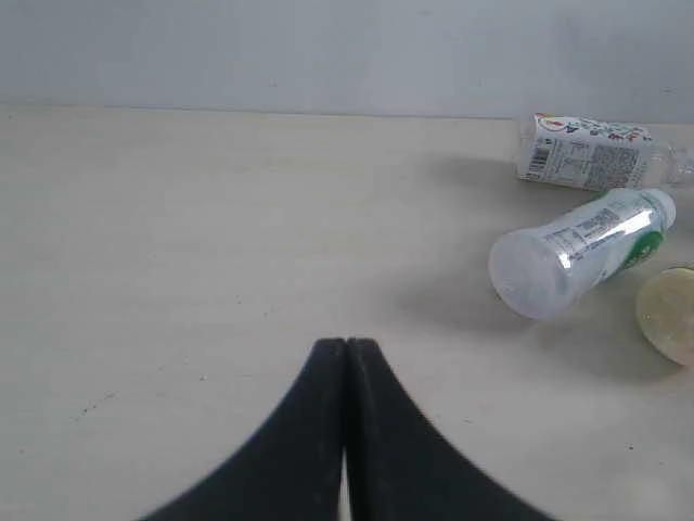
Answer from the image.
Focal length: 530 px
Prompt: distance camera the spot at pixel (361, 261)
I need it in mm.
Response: 436

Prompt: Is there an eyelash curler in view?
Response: nope

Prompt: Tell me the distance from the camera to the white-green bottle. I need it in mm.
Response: 363

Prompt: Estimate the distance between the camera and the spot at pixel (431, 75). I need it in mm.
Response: 657

